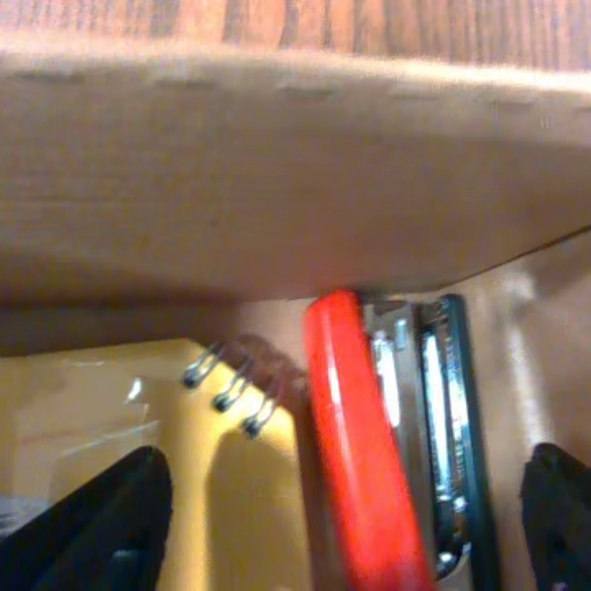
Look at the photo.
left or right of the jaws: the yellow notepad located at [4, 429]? left
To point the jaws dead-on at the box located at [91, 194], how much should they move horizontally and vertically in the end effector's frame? left 3.1 centimeters / up 5.5 centimeters
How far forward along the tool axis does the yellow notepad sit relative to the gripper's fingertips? 1.3 centimeters
